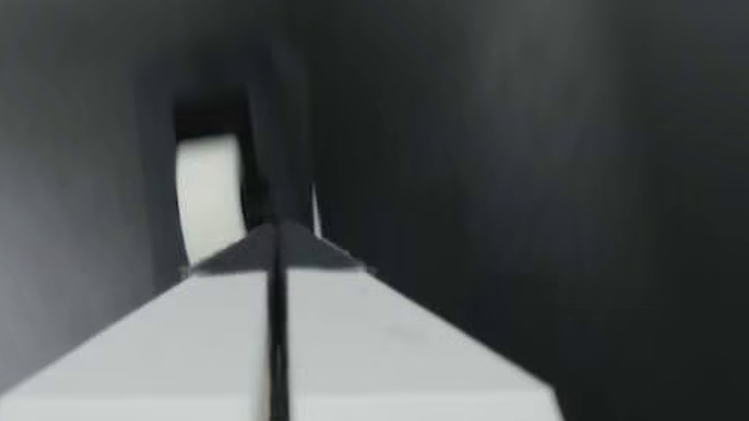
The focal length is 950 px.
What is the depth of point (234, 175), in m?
0.312
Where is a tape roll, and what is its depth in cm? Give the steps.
Pixel: (209, 160)
Opposite edges: (177, 202), (238, 197)
Span in the image = √((238 - 177)² + (202 - 197)²) = 61 px
Actual span ≈ 2.0 cm
Depth = focal length × actual span / span in the image = 950 × 2.0 / 61 = 31.1 cm
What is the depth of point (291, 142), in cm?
32.4
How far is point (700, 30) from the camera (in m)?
0.364
